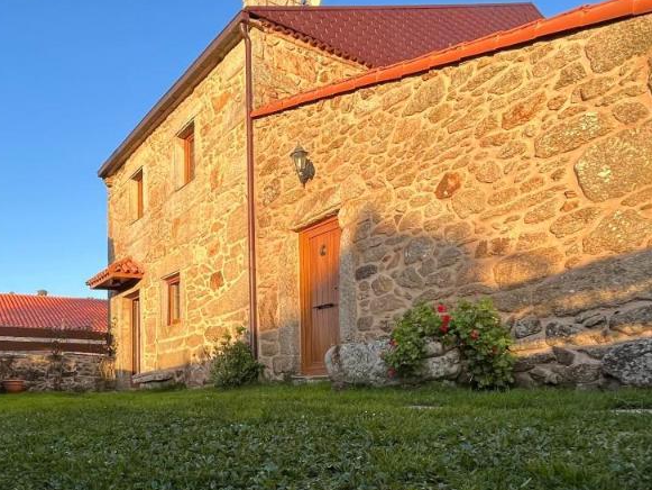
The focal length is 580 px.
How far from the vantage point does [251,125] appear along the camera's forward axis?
9.75 m

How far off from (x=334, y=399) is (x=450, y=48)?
4507mm

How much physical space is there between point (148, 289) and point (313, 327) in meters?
5.01

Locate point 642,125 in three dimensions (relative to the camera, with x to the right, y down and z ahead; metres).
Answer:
(2.84, -1.02, 6.20)

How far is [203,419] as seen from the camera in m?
4.21

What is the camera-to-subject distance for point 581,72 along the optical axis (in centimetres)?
666

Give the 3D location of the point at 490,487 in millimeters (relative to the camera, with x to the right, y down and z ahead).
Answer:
(646, 965, 2317)

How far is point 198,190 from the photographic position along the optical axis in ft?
36.2

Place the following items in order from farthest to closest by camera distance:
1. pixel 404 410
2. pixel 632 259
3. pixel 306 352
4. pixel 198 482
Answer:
pixel 306 352, pixel 632 259, pixel 404 410, pixel 198 482

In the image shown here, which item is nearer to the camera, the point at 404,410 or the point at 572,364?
the point at 404,410

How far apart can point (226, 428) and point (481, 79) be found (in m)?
5.26

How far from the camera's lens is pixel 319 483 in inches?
95.1

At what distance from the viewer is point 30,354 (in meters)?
11.5

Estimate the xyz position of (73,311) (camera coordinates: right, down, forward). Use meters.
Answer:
(-12.35, 3.18, 26.87)

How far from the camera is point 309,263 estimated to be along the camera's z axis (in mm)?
9039

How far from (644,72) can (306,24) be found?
19.9 ft

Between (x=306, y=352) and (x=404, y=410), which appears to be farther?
(x=306, y=352)

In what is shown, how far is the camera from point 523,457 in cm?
273

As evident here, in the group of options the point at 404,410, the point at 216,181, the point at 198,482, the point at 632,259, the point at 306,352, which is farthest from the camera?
the point at 216,181

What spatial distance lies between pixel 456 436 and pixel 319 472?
1.00m

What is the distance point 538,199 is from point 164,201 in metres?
7.81

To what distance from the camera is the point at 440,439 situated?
321 centimetres

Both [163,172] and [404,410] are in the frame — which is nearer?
[404,410]
